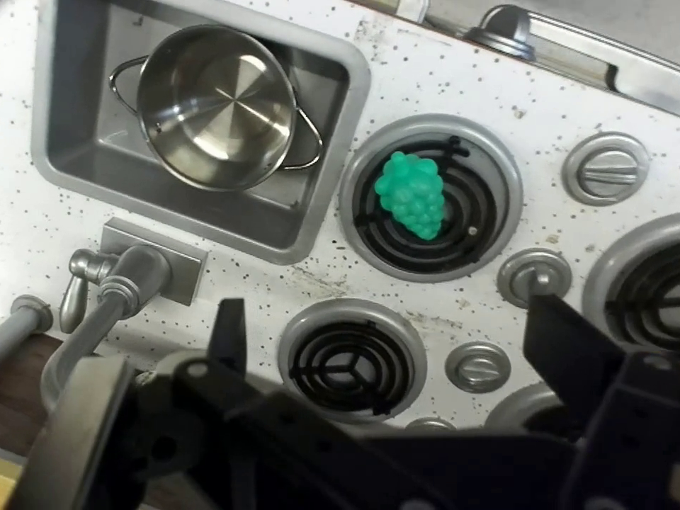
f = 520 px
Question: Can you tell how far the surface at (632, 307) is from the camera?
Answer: 16.2 inches

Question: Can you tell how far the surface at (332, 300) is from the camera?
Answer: 18.0 inches

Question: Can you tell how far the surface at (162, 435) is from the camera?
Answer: 3.9 inches

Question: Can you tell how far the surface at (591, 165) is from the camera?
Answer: 14.5 inches

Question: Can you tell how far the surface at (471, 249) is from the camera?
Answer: 15.7 inches

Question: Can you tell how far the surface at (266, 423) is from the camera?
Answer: 3.4 inches

